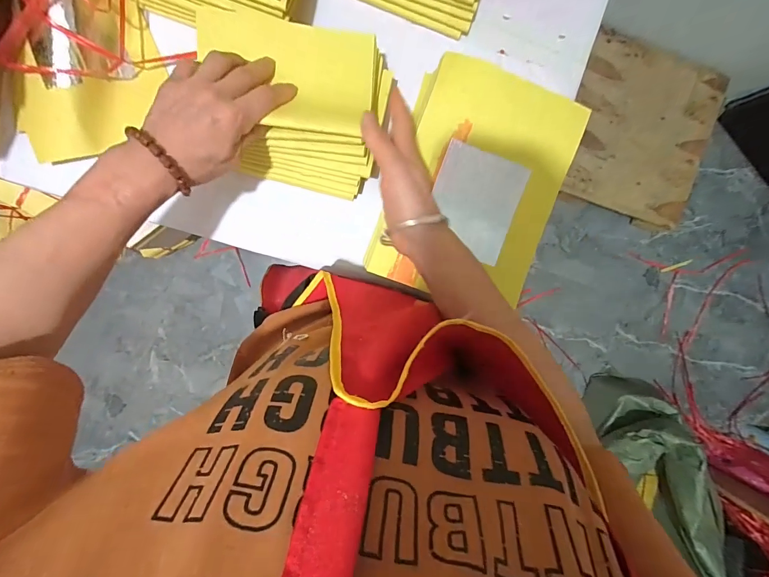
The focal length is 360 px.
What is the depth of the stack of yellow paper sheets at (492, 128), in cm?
36.9
